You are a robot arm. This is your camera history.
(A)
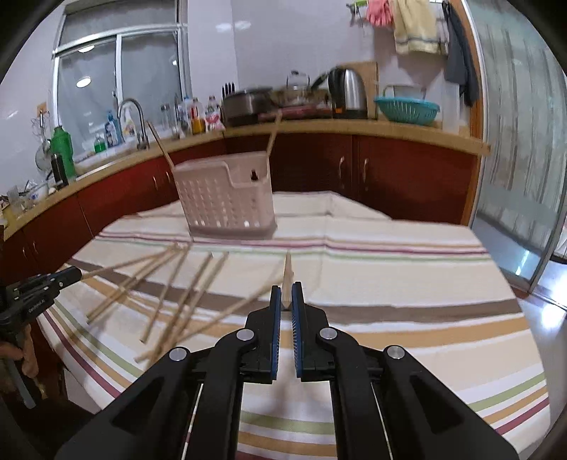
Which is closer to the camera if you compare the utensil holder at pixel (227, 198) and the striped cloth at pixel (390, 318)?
The striped cloth, it seems.

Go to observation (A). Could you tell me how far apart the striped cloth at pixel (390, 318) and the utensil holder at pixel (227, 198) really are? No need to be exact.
approx 30 centimeters

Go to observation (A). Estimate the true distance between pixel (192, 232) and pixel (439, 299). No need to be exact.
46 centimeters

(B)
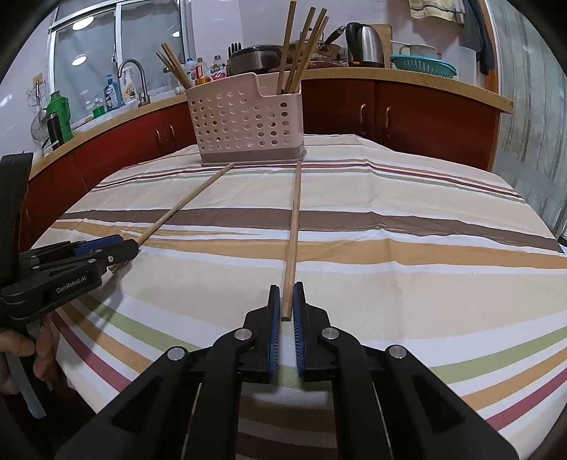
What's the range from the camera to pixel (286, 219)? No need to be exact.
The depth is 20 centimeters.

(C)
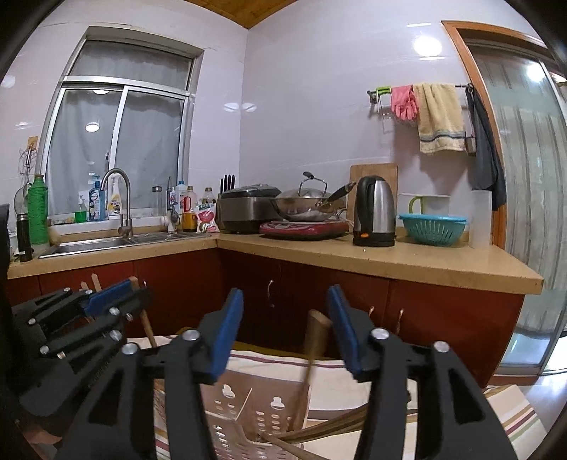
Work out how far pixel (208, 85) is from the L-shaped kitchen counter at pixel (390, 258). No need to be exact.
That's roughly 176 centimeters.

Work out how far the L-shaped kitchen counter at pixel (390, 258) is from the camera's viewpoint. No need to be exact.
Roughly 49 centimeters.

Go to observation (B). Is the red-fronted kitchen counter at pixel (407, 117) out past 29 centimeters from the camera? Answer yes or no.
yes

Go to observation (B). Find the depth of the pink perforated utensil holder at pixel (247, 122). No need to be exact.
Estimated at 29 centimeters.

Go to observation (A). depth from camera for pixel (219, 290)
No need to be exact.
About 29 centimeters.

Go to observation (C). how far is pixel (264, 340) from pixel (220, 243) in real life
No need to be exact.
Best guess: 44 centimeters.

